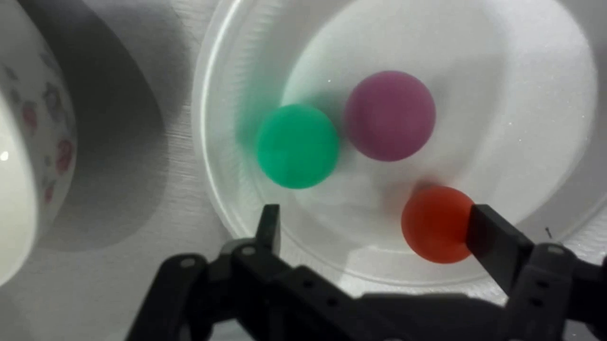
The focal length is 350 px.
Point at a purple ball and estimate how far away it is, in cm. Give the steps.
Position in the image: (390, 116)
Edge pixels: (344, 116), (436, 116)
Size in pixels = 436 − 344 = 92 px
Real size ≈ 3.9 cm
Distance from the camera = focal length × real size / size in pixels = 350 × 3.9 / 92 = 14.8 cm
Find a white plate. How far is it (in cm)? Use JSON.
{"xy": [526, 90], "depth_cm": 17.3}
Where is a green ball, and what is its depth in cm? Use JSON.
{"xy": [298, 146], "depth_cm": 16.0}
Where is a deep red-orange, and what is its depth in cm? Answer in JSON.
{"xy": [437, 224], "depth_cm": 16.8}
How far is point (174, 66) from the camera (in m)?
0.178
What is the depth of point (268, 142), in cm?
16.0
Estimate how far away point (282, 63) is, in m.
0.169
